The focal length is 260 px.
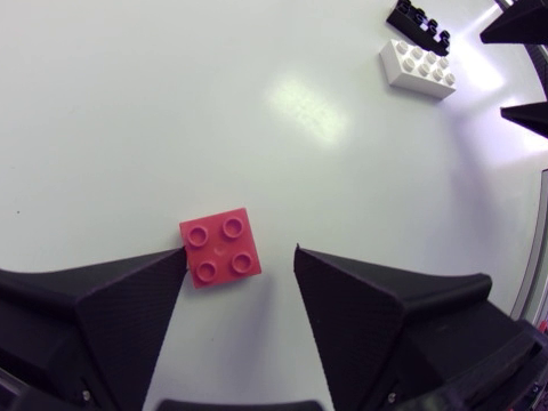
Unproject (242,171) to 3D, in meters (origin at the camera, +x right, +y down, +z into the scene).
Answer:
(-0.017, -0.018, 0.137)

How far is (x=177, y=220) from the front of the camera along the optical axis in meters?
0.13

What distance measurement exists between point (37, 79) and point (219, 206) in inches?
6.86

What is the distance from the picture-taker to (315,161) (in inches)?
5.70

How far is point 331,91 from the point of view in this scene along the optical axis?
15.2 centimetres

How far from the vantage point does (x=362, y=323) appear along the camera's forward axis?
67 millimetres

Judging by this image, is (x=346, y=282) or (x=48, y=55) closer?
(x=346, y=282)

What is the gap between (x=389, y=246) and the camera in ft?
0.49

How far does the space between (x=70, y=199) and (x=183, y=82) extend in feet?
0.32

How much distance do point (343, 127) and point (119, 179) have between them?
135 millimetres

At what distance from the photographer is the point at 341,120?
0.495 feet

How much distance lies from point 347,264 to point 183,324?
93mm

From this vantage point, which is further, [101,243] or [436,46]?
[436,46]

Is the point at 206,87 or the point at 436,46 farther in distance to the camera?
the point at 436,46

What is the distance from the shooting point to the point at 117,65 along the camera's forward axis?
0.13 meters

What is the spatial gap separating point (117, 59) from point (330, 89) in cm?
14.3

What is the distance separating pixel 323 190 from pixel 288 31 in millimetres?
113

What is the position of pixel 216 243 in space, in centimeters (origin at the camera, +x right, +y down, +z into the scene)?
(-2.8, 1.9, 12.4)

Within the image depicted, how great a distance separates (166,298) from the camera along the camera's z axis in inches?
3.92

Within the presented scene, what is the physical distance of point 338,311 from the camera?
8.2 centimetres

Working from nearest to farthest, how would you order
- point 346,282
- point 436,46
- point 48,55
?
point 346,282 < point 48,55 < point 436,46

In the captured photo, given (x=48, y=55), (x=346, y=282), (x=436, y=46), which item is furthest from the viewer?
(x=436, y=46)

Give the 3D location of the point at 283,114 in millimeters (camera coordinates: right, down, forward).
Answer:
(6, -52, 144)
